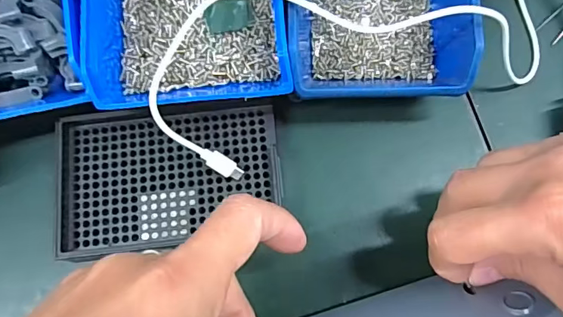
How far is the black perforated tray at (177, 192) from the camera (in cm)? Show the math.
Edges: (58, 193), (280, 177)
Actual size ≈ 13.9 cm
Size in the image = √((280 − 58)² + (193 − 177)²) = 223 px
Focal length ≈ 460 px
Depth = focal length × actual size ÷ size in the image = 460 × 13.9 ÷ 223 = 28.7 cm
